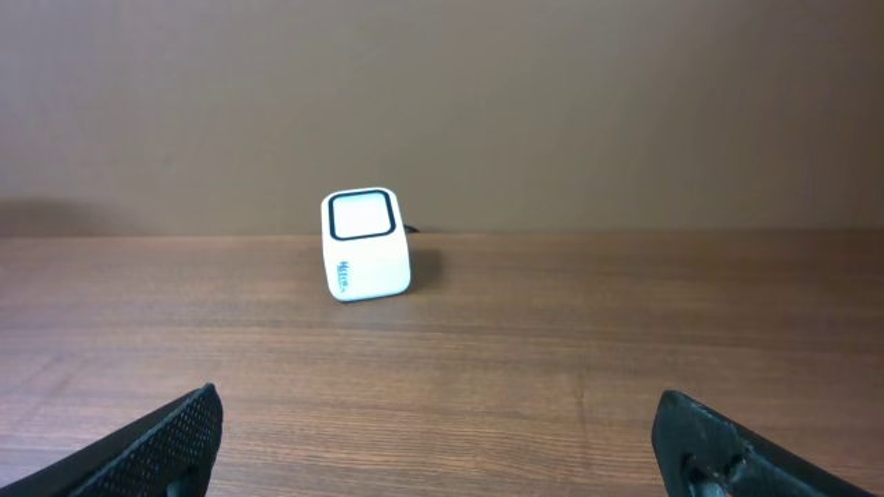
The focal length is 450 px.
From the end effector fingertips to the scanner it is 39 centimeters.
